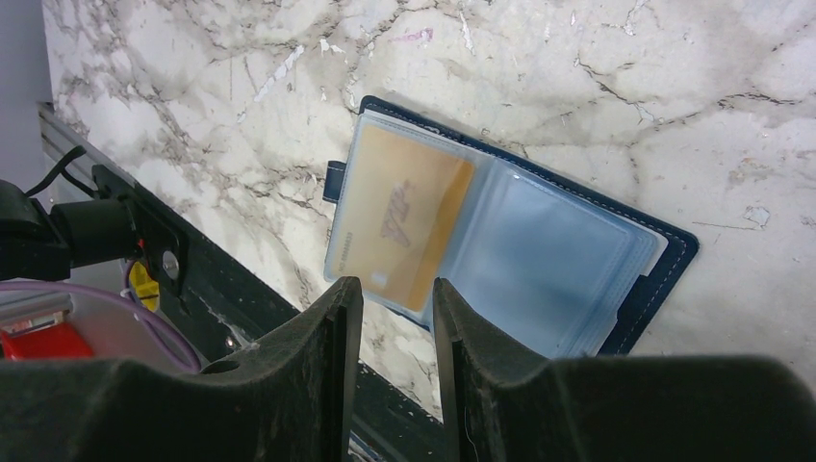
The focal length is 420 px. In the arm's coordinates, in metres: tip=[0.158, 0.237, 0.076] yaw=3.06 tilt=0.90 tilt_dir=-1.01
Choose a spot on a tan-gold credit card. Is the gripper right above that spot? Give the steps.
Tan-gold credit card: pixel (406, 178)
Where the gripper would land: (472, 255)
Gap right in the image ≈ -0.028 m
Gap up in the image ≈ 0.035 m
Image right, in the arm's axes = (cos(yaw), sin(yaw)) = (cos(3.06), sin(3.06)) = (-0.997, 0.082)
Image up, in the arm's axes = (-sin(yaw), cos(yaw)) = (-0.082, -0.997)
Move = gap right * image right + gap up * image up = -0.028 * (-0.997, 0.082) + 0.035 * (-0.082, -0.997) = (0.025, -0.037) m
Goal = tip + move = (0.158, 0.237) + (0.025, -0.037) = (0.183, 0.200) m
Distance to move = sqrt(0.025^2 + (-0.037)^2) = 0.045 m
Lined up (within 0.02 m)? 0.045 >= 0.02, so no
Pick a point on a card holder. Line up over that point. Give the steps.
Card holder: pixel (562, 291)
Where the gripper would land: (472, 255)
Gap right in the image ≈ 0.042 m
Gap up in the image ≈ -0.010 m
Image right, in the arm's axes = (cos(yaw), sin(yaw)) = (cos(3.06), sin(3.06)) = (-0.997, 0.082)
Image up, in the arm's axes = (-sin(yaw), cos(yaw)) = (-0.082, -0.997)
Move = gap right * image right + gap up * image up = 0.042 * (-0.997, 0.082) + (-0.010) * (-0.082, -0.997) = (-0.041, 0.013) m
Goal = tip + move = (0.158, 0.237) + (-0.041, 0.013) = (0.117, 0.250) m
Distance to move = sqrt((-0.041)^2 + 0.013^2) = 0.043 m
Lined up already (within 0.02 m)? 0.043 >= 0.02, so no
